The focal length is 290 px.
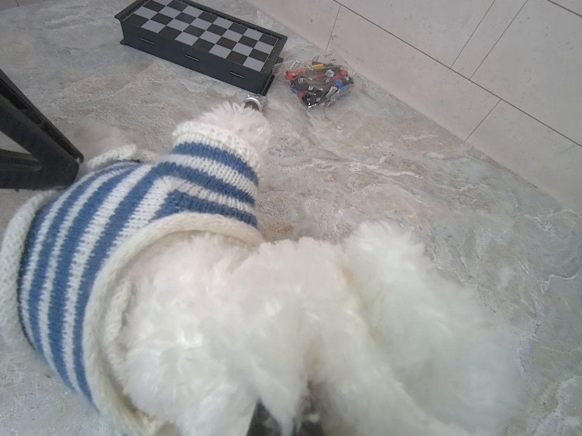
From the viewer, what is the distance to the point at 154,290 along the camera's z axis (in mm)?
105

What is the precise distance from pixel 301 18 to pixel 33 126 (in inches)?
25.07

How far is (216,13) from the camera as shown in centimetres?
52.3

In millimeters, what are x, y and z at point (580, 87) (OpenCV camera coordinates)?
(421, -178, 458)

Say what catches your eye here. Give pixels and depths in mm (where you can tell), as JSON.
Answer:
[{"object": "small metal cylinder", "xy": [254, 102]}, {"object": "blue-and-white striped knitted sweater", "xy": [79, 255], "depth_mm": 110}, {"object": "closed black-and-grey chequered chessboard box", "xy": [200, 37], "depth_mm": 469}]

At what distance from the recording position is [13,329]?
0.385 feet

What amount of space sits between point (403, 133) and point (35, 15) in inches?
24.68

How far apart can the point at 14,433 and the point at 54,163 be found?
201mm

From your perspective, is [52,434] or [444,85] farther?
[444,85]

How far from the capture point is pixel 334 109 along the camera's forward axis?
51.3cm

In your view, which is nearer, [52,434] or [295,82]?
[52,434]

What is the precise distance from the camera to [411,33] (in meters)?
0.54

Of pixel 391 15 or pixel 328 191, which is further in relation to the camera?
pixel 391 15

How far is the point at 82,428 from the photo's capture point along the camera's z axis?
21.1 cm

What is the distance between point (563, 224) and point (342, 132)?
37.7cm

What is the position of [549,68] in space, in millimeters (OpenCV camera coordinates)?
(384, -208, 465)

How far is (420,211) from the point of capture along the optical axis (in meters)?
0.43

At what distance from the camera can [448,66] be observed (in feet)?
1.76
